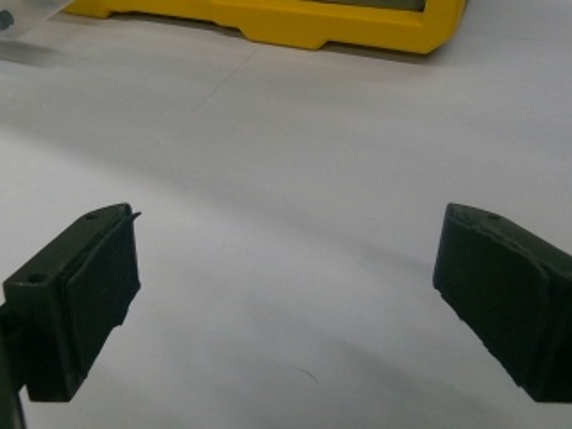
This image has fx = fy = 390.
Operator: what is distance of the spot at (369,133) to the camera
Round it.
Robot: Looking through the camera, the spot at (369,133) is about 8 inches away.
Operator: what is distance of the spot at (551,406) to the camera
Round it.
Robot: Looking through the camera, the spot at (551,406) is about 4 inches away.
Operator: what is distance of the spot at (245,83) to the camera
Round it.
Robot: Looking through the camera, the spot at (245,83) is about 9 inches away.
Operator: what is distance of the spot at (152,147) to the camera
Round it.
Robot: Looking through the camera, the spot at (152,147) is about 8 inches away.
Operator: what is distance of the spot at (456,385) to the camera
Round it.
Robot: Looking through the camera, the spot at (456,385) is about 5 inches away.
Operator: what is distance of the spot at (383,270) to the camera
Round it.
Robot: Looking through the camera, the spot at (383,270) is about 6 inches away.
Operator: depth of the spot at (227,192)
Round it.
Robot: Seen from the camera, the spot at (227,192) lies at a depth of 7 inches.
